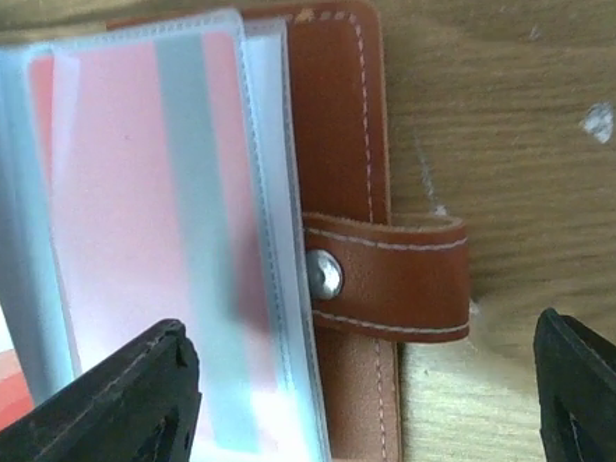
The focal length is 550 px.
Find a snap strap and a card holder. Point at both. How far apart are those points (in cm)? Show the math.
Snap strap: pixel (390, 277), depth ≈ 9.8 cm
Card holder: pixel (351, 117), depth ≈ 10.0 cm
Gap across the image ≈ 2.9 cm
Depth gap = 10.0 - 9.8 = 0.2 cm
Total distance = √(gap across the image² + depth gap²) = √(2.9² + 0.2²) = 2.9 cm
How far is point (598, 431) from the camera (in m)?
0.07
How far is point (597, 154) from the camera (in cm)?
9.9
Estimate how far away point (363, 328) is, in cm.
10.2
